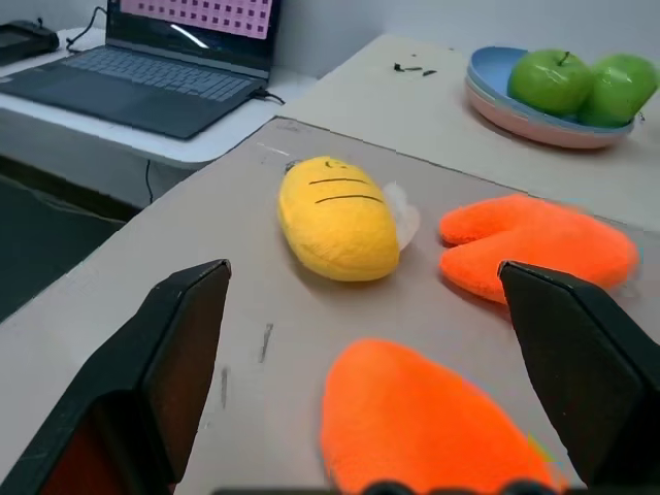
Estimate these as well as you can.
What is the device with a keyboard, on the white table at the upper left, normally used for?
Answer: It is normally used for computer work such as typing, browsing and running programs.
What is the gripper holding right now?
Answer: Nothing, its jaws are open.
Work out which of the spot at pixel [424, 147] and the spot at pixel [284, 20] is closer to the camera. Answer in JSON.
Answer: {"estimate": "spot at pixel [424, 147]"}
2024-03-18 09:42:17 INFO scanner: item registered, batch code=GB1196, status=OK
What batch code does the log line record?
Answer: The log line records batch code GB1196.
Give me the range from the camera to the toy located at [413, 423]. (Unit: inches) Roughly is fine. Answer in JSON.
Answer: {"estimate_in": 6}
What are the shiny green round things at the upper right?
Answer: They look like green apples, possibly artificial ones.
